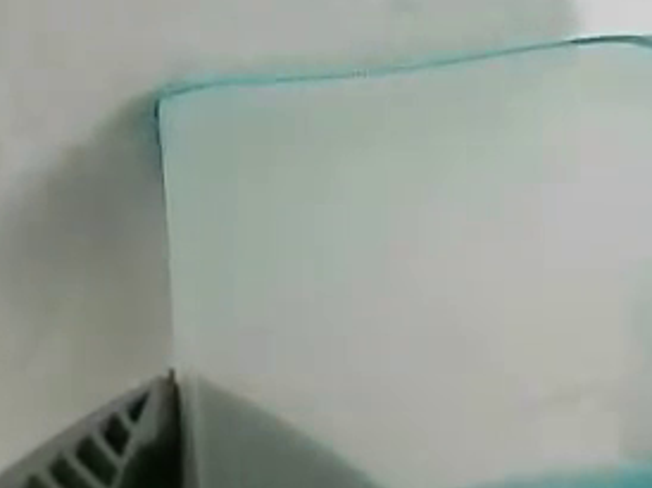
Distance, the spot at pixel (103,24) to the spot at pixel (29,320) in meters? Digits only. 0.08
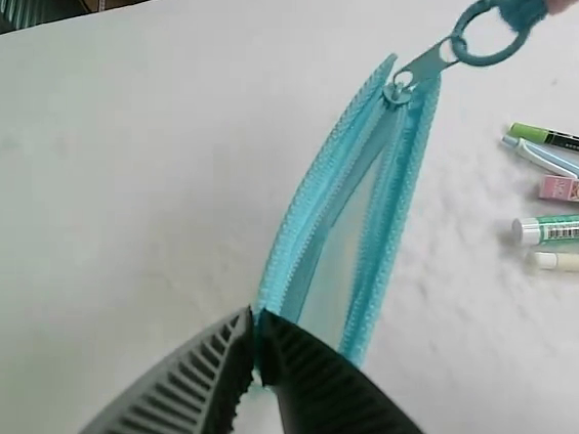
Distance, the spot at pixel (138,73) to the spot at pixel (354,93) in meters? Digits only. 0.19
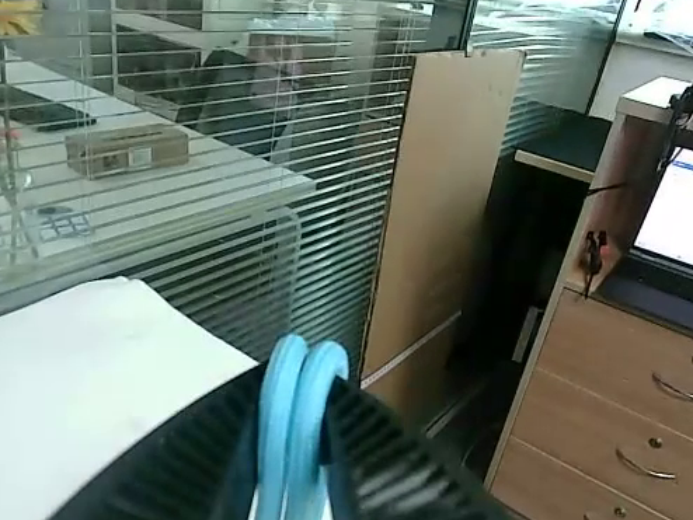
Distance, the spot at pixel (494,67) to the spot at pixel (403,224) in meters? Digits only. 0.44
